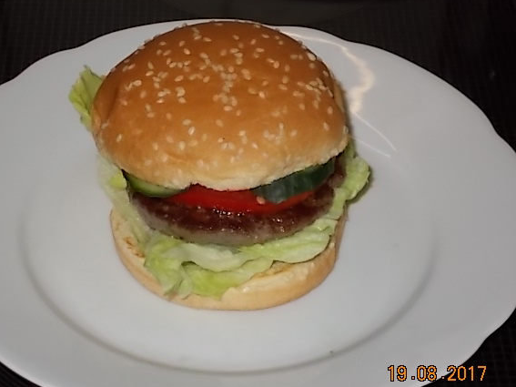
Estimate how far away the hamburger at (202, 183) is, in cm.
70.6
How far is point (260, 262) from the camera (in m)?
0.689
